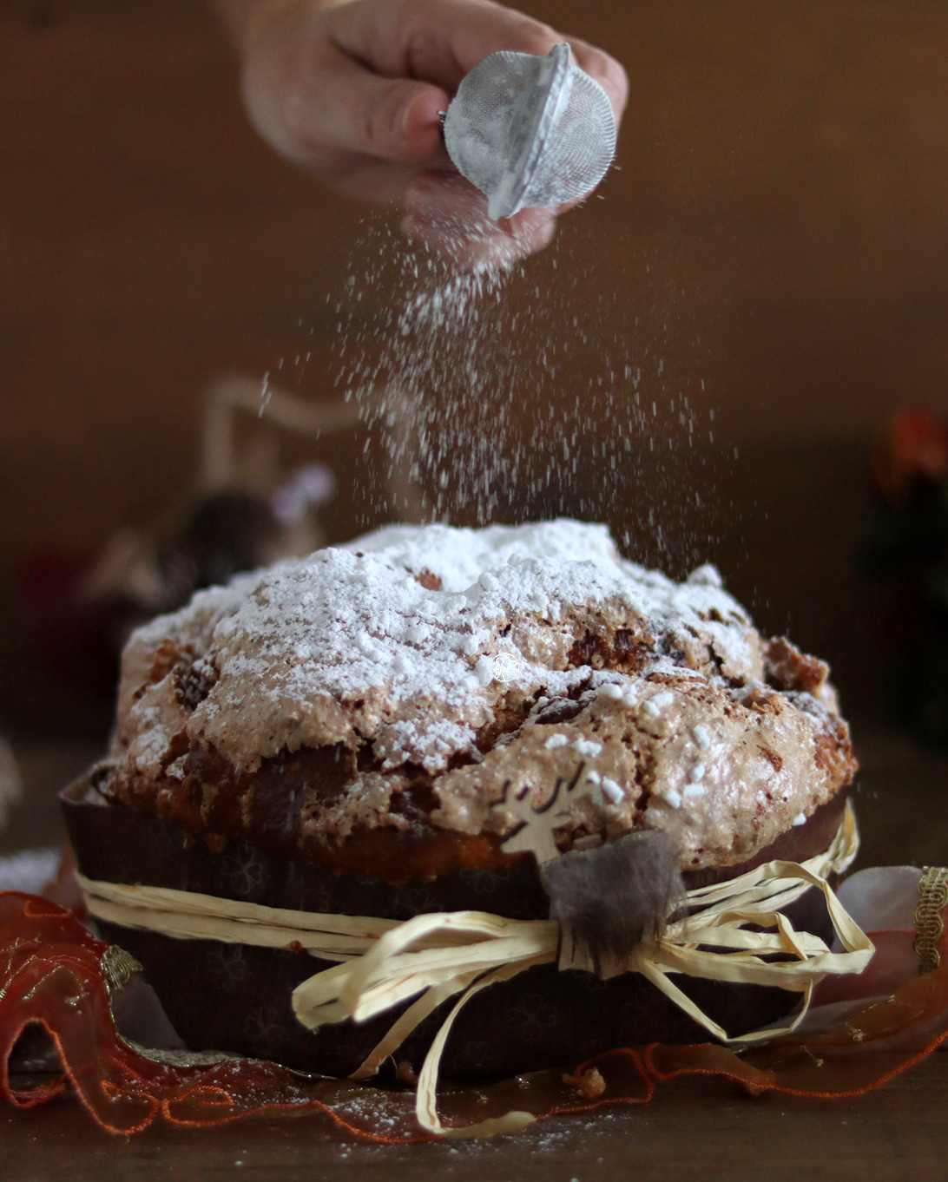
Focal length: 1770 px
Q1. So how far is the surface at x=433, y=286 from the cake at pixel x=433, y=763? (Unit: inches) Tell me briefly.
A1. From the surface at x=433, y=286 to the cake at pixel x=433, y=763 it is 6.7 inches.

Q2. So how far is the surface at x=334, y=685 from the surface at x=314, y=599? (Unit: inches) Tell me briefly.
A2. From the surface at x=334, y=685 to the surface at x=314, y=599 it is 1.5 inches.

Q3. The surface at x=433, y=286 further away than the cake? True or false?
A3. True.

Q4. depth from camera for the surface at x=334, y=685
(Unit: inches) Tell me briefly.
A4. In camera coordinates, the surface at x=334, y=685 has a depth of 18.4 inches.

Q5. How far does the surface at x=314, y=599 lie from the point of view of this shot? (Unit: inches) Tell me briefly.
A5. The surface at x=314, y=599 sits 19.6 inches from the camera.

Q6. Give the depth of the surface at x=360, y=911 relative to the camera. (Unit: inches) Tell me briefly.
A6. The estimated depth of the surface at x=360, y=911 from the camera is 17.9 inches.

